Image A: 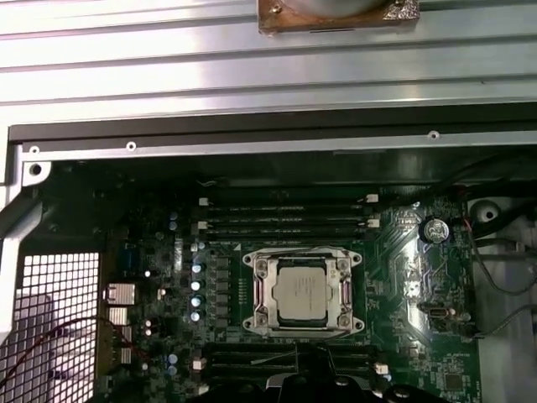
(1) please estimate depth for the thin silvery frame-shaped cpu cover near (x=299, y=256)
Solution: ~0.287 meters
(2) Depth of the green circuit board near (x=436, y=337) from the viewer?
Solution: ~0.274 meters
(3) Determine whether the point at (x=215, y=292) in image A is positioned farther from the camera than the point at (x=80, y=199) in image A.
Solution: yes
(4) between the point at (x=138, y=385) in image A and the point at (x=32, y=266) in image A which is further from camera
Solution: the point at (x=138, y=385) in image A
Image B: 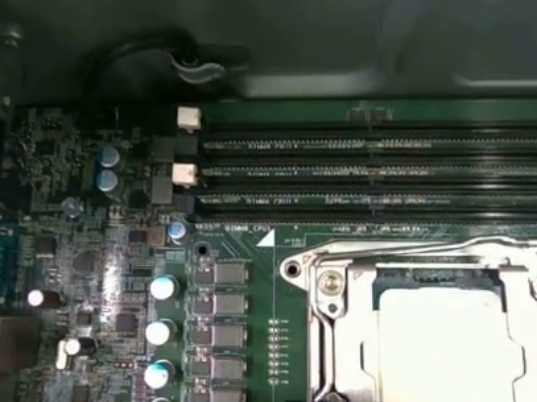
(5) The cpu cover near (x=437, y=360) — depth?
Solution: ~0.169 meters
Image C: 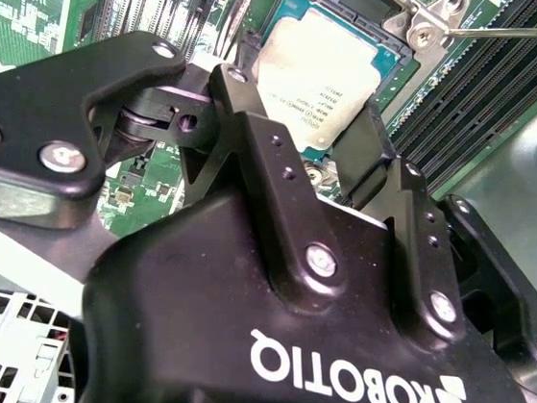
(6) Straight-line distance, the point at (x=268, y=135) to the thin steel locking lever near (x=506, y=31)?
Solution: ~0.084 meters
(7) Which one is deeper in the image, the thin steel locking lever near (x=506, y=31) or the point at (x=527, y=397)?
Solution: the thin steel locking lever near (x=506, y=31)
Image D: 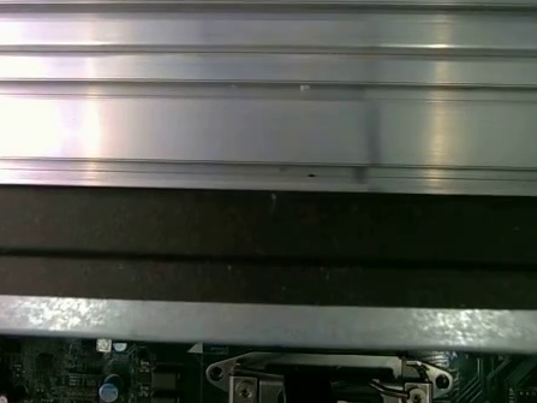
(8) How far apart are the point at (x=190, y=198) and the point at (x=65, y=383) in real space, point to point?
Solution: ~0.184 meters
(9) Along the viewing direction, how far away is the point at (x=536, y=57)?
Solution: ~0.238 meters
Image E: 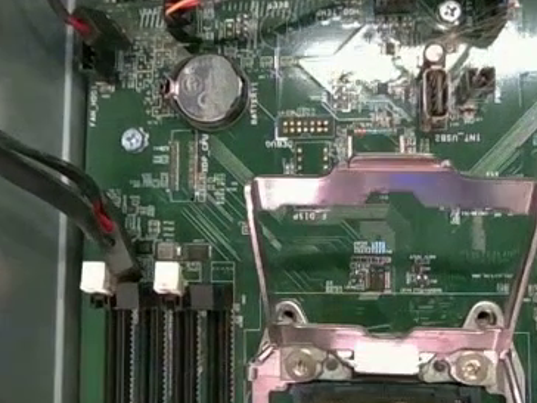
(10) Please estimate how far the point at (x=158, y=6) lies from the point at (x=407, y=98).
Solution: ~0.082 meters
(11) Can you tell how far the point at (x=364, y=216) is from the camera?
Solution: ~0.167 meters
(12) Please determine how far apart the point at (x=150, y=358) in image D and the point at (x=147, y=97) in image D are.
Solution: ~0.126 meters
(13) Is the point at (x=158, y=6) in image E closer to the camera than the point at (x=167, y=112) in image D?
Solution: yes
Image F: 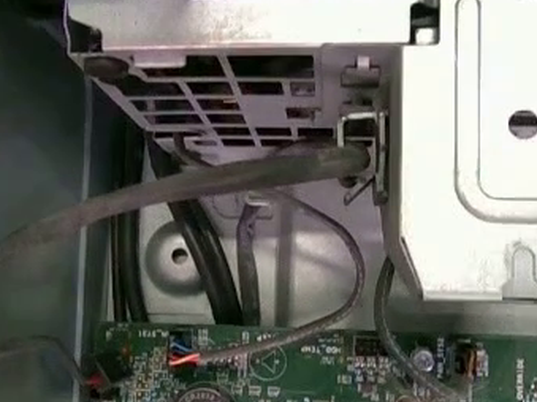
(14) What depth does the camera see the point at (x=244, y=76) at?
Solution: ~0.159 meters
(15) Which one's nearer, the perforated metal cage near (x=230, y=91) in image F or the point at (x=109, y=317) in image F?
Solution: the perforated metal cage near (x=230, y=91) in image F
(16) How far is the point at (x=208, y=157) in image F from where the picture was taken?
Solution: ~0.236 meters
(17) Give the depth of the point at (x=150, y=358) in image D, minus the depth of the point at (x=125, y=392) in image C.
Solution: 0.161 meters
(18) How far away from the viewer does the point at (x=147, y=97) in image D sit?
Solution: ~0.241 meters
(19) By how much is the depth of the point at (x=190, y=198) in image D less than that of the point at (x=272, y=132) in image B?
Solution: 0.134 meters
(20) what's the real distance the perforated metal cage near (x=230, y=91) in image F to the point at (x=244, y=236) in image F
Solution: ~0.072 meters
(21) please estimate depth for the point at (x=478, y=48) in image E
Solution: ~0.164 meters
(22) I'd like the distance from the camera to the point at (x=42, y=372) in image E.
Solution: ~0.167 meters
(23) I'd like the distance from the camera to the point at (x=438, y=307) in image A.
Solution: ~0.275 meters
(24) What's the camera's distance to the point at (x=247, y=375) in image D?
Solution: ~0.204 meters
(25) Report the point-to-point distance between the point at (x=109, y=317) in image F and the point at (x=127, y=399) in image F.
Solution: ~0.032 meters
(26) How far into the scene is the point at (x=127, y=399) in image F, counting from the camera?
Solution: ~0.206 meters
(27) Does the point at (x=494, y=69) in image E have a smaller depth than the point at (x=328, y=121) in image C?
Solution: no
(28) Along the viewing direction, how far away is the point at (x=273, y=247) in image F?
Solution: ~0.227 meters
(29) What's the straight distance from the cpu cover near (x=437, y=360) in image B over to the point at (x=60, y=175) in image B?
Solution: ~0.147 meters
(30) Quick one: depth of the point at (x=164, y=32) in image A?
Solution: ~0.348 meters
